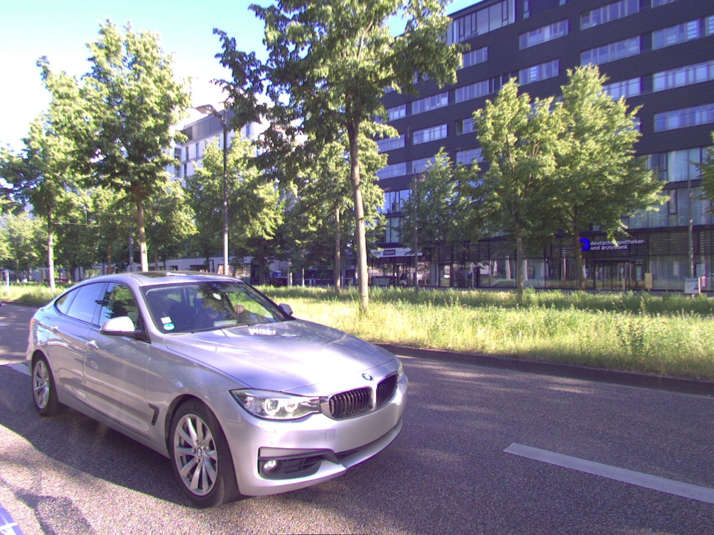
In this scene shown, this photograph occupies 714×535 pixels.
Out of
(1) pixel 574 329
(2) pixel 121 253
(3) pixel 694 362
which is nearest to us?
(3) pixel 694 362

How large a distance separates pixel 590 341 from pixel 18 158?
89.6 ft

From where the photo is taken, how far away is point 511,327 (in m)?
8.48

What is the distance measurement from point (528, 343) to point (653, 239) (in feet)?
122

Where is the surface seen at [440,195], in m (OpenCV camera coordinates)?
(6.06, -5.17, 33.22)

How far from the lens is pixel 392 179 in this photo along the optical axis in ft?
171

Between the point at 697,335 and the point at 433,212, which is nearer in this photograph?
the point at 697,335

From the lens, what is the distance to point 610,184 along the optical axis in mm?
25970

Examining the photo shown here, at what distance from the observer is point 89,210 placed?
133ft

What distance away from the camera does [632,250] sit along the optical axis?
126 ft

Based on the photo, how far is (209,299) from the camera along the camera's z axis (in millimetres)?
4489

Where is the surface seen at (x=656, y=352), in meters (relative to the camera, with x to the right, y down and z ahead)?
(3.89, 1.08, 6.13)

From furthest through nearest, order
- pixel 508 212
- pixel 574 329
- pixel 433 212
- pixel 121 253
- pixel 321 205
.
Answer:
pixel 121 253, pixel 433 212, pixel 321 205, pixel 508 212, pixel 574 329

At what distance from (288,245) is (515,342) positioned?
34479mm

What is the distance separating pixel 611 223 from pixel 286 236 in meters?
28.1

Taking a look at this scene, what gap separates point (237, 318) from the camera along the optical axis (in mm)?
4660

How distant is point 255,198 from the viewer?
29.6 m

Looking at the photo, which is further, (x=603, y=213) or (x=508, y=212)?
(x=603, y=213)

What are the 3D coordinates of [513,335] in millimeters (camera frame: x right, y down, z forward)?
(2632, 1118, 7748)

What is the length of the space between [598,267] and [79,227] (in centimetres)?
5401

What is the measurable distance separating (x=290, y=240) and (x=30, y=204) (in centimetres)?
2101

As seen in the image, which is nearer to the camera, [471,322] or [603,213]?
[471,322]

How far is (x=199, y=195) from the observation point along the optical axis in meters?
31.3
